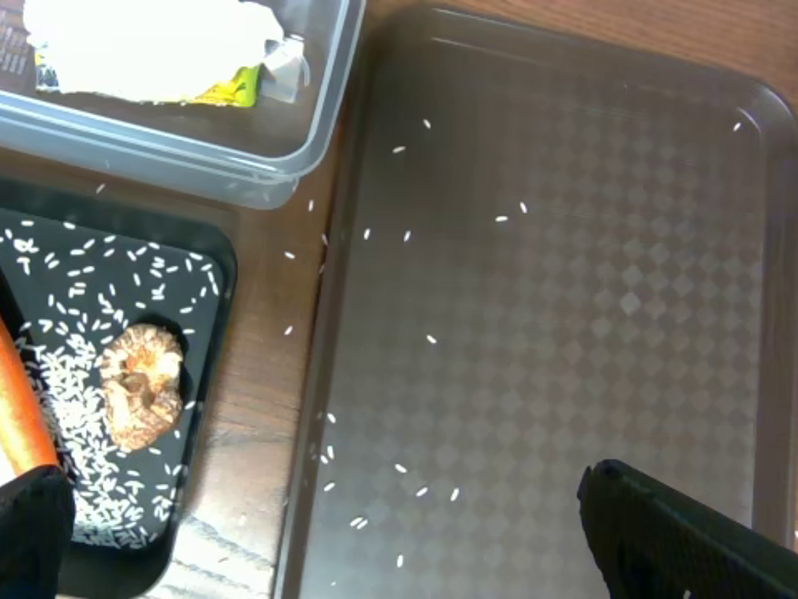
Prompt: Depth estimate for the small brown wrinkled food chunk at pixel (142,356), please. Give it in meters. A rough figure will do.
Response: ~0.28 meters

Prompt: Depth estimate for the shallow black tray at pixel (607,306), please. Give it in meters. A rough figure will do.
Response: ~0.33 meters

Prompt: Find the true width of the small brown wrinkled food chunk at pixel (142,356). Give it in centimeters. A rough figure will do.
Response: ~4 centimeters

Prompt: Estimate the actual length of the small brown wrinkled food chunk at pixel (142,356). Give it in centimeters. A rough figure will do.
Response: ~6 centimeters

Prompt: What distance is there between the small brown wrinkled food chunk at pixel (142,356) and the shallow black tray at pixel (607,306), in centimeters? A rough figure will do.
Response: ~28 centimeters

